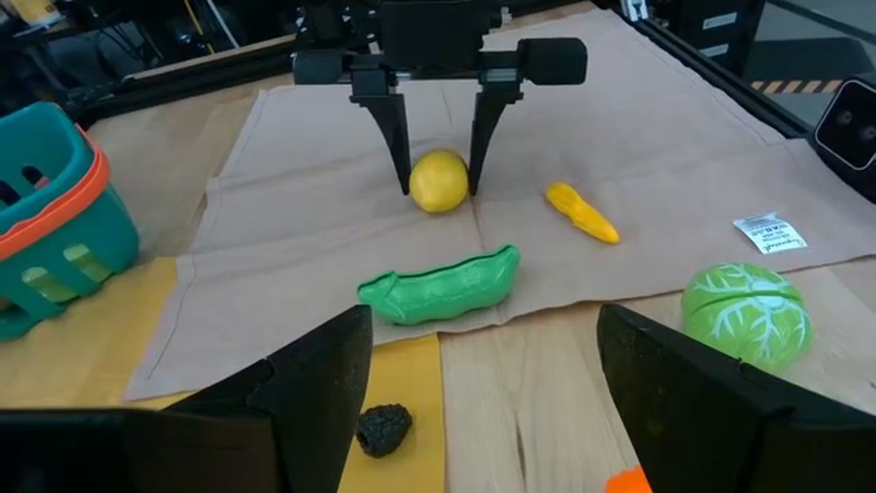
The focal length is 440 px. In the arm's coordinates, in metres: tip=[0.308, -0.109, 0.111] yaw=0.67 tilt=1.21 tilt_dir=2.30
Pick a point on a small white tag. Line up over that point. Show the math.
Small white tag: pixel (763, 233)
Going straight down, the gripper lands: below the image
Gap right in the image: about 0.164 m
Gap up in the image: about 0.131 m
Image right, in the arm's axes = (cos(yaw), sin(yaw)) = (cos(0.67), sin(0.67)) = (0.784, 0.621)
Image up, in the arm's axes = (-sin(yaw), cos(yaw)) = (-0.621, 0.784)
Move = gap right * image right + gap up * image up = 0.164 * (0.784, 0.621) + 0.131 * (-0.621, 0.784) = (0.047, 0.205) m
Target = tip + move = (0.308, -0.109) + (0.047, 0.205) = (0.355, 0.096) m
Distance to move = sqrt(0.047^2 + 0.205^2) = 0.210 m
Lined up before the move (within 0.02 m)? 0.210 >= 0.02, so no
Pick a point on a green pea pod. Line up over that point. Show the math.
Green pea pod: pixel (438, 285)
Going straight down, the gripper lands: below the image
Gap right in the image: about -0.026 m
Gap up in the image: about 0.102 m
Image right, in the arm's axes = (cos(yaw), sin(yaw)) = (cos(0.67), sin(0.67)) = (0.784, 0.621)
Image up, in the arm's axes = (-sin(yaw), cos(yaw)) = (-0.621, 0.784)
Move = gap right * image right + gap up * image up = -0.026 * (0.784, 0.621) + 0.102 * (-0.621, 0.784) = (-0.084, 0.064) m
Target = tip + move = (0.308, -0.109) + (-0.084, 0.064) = (0.224, -0.045) m
Distance to move = sqrt((-0.084)^2 + 0.064^2) = 0.106 m
Lined up before the move (within 0.02 m)? 0.106 >= 0.02, so no
